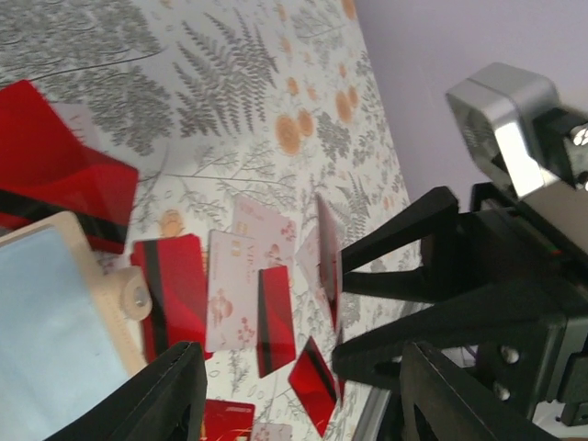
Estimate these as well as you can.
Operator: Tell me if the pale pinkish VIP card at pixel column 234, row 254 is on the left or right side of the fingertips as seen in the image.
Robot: Left.
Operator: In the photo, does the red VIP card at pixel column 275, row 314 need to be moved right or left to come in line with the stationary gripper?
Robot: Right.
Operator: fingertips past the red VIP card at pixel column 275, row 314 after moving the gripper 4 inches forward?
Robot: Nope.
